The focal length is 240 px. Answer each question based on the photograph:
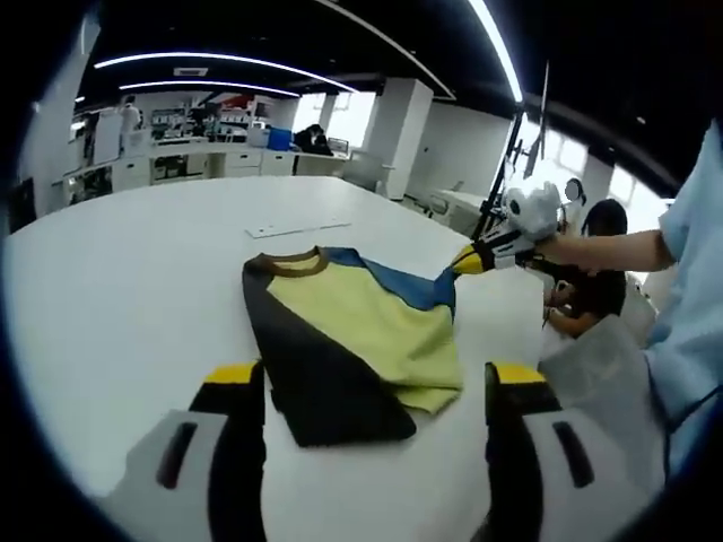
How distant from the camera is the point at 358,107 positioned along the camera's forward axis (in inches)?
193.29

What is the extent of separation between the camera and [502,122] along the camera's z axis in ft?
12.35

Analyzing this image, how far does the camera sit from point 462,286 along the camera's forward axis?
0.51 m

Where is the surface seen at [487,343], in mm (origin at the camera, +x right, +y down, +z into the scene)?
(190, 130, 348)

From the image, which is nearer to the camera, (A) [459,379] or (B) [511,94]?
(A) [459,379]

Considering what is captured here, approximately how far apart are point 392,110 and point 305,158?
7.891 feet

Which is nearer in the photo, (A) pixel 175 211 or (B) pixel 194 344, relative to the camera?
(B) pixel 194 344

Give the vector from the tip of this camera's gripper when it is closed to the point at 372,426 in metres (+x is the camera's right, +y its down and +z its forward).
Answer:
(0.002, 0.094, 0.055)

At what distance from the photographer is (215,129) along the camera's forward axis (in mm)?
3997

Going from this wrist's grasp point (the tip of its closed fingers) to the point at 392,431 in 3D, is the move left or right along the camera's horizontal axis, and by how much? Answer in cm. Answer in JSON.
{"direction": "right", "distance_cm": 2.1}

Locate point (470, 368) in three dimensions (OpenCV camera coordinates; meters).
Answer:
(0.137, 0.144, 0.291)

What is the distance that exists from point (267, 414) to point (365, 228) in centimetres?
55.6

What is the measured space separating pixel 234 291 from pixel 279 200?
1.572 feet

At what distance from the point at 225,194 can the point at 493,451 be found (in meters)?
0.84

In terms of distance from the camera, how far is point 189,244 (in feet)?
1.19

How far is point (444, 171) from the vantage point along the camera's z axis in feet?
15.43

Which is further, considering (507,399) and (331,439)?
(331,439)

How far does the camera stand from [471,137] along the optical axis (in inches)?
166.37

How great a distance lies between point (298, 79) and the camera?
4730 millimetres

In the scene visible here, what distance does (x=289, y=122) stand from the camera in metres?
5.92

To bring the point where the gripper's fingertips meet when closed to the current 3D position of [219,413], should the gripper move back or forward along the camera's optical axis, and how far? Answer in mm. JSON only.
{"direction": "back", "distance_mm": 68}

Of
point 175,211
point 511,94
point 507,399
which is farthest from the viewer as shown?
point 511,94

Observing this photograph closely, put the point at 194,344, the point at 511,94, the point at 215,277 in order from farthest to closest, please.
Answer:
the point at 511,94, the point at 215,277, the point at 194,344

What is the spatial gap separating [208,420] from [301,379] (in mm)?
160

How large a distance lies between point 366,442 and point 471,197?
3.29 meters

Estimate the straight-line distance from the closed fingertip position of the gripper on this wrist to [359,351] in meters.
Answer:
0.15

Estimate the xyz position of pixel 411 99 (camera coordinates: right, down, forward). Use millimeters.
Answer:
(736, -3107, 3645)
